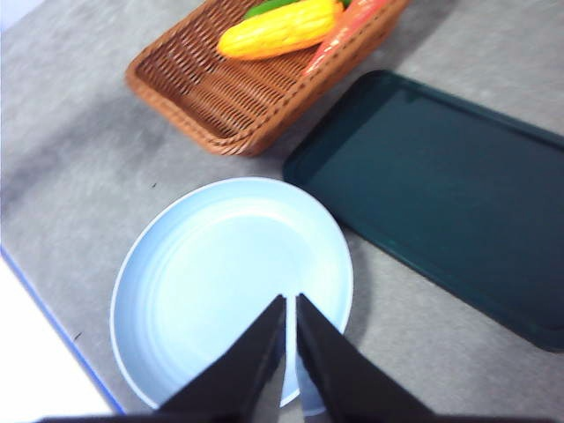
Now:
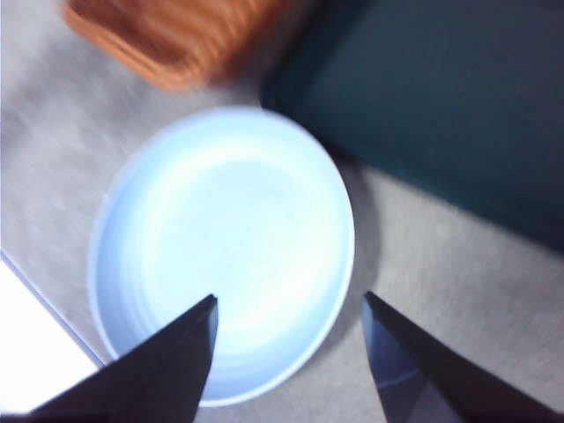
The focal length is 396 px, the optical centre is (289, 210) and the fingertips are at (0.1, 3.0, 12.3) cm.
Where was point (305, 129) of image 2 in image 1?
[316, 201]
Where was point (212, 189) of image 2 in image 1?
[233, 238]
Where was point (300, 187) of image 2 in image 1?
[308, 246]
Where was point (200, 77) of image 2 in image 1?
[243, 149]
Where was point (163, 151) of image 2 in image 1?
[197, 202]
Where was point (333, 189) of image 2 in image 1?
[337, 250]
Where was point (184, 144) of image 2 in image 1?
[215, 200]
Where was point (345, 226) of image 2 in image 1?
[345, 279]
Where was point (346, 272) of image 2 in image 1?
[342, 321]
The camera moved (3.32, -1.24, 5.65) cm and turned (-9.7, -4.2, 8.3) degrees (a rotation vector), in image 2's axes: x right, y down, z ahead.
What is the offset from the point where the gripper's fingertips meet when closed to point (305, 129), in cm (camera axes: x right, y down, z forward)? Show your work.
Same point in image 1: (316, 201)
Lens distortion: small
Without the rotation = (316, 201) rotated by (9.7, 4.2, -8.3) degrees = (340, 127)
Parallax in x = 340 - 305 = 35 px
Pixels from centre = 340 - 289 = 51 px
Depth = (focal length * move right - pixels from centre * move ahead) / parallax = (396 * 3.32 - 51 * 5.65) / 35 = (1314.72 - 288.15) / 35 = 1026.57 / 35 = 29.3 cm
Right of the camera = (x - centre x) * depth / focal length = (305 - 289) * 29.3 / 396 = 1.2 cm
Down from the camera = (y - centre y) * depth / focal length = (129 - 210) * 29.3 / 396 = -6.0 cm
From the fingertips = (right, down, depth) - fingertips = (1.2, -6.0, 29.3) - (0.1, 3.0, 12.3) = (1.1, -9.0, 17.0) cm
Between the fingers? no
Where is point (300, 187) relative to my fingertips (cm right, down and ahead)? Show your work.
Same point in image 1: (308, 246)
Lens distortion: small
Without the rotation = (308, 246) rotated by (9.7, 4.2, -8.3) degrees = (337, 174)
Parallax in x = 337 - 300 = 37 px
Pixels from centre = 337 - 289 = 48 px
Depth = (focal length * move right - pixels from centre * move ahead) / parallax = (396 * 3.32 - 48 * 5.65) / 37 = (1314.72 - 271.2) / 37 = 1043.52 / 37 = 28.2 cm
Right of the camera = (x - centre x) * depth / focal length = (300 - 289) * 28.2 / 396 = 0.8 cm
Down from the camera = (y - centre y) * depth / focal length = (187 - 210) * 28.2 / 396 = -1.6 cm
From the fingertips = (right, down, depth) - fingertips = (0.8, -1.6, 28.2) - (0.1, 3.0, 12.3) = (0.7, -4.6, 15.9) cm
Between the fingers? no
